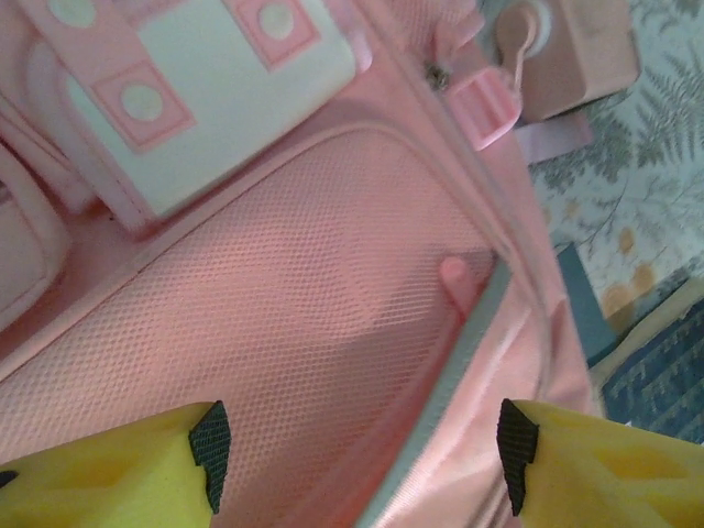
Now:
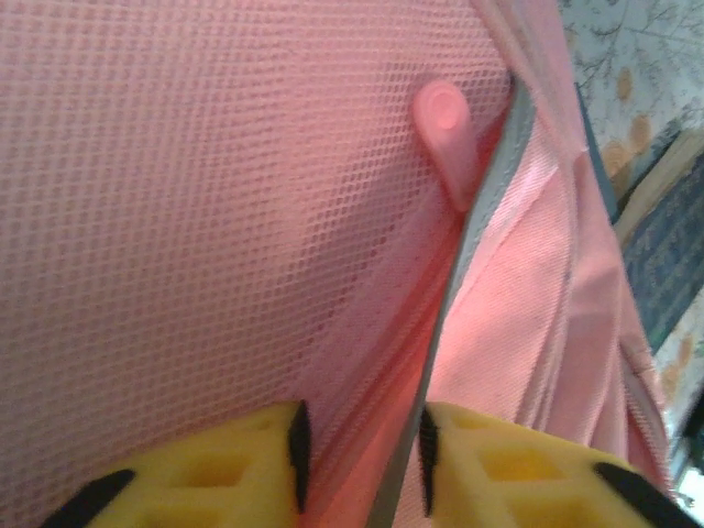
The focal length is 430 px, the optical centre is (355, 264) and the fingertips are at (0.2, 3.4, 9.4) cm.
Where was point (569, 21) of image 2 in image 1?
[572, 196]
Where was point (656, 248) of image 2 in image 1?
[654, 378]
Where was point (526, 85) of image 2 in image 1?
[504, 259]
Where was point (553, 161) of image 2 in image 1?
[527, 306]
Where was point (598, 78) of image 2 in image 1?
[600, 236]
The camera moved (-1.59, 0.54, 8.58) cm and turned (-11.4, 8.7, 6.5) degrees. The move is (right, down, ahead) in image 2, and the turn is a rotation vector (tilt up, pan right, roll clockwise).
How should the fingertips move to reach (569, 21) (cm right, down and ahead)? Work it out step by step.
Same point in image 1: (572, 196)
Lens distortion: small
Corrected for the turn = (572, 196) rotated by (11.4, -8.7, -6.5) degrees = (491, 91)
Parallax in x = 491 - 569 = -78 px
Pixels from centre = 491 - 355 = 136 px
Depth = (focal length * move right - pixels from centre * move ahead) / parallax = (430 * (-1.59) - 136 * 8.58) / (-78) = (-683.7 - 1166.88) / (-78) = -1850.58 / (-78) = 23.7 cm
Right of the camera ≈ 11.9 cm
Down from the camera ≈ -13.6 cm
From the fingertips = (right, down, depth) - fingertips = (11.9, -13.6, 23.7) - (0.2, 3.4, 9.4) = (11.7, -17.0, 14.3) cm
If I closed now, would that point be between the fingertips? no
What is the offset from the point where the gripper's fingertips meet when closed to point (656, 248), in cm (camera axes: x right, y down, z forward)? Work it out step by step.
Same point in image 1: (654, 378)
Lens distortion: small
Corrected for the turn = (654, 378) rotated by (11.4, -8.7, -6.5) degrees = (565, 257)
Parallax in x = 565 - 656 = -91 px
Pixels from centre = 565 - 355 = 210 px
Depth = (focal length * move right - pixels from centre * move ahead) / parallax = (430 * (-1.59) - 210 * 8.58) / (-91) = (-683.7 - 1801.8) / (-91) = -2485.5 / (-91) = 27.3 cm
Right of the camera ≈ 19.3 cm
Down from the camera ≈ -1.1 cm
From the fingertips = (right, down, depth) - fingertips = (19.3, -1.1, 27.3) - (0.2, 3.4, 9.4) = (19.1, -4.5, 17.9) cm
If I closed now, would that point be between the fingertips? no
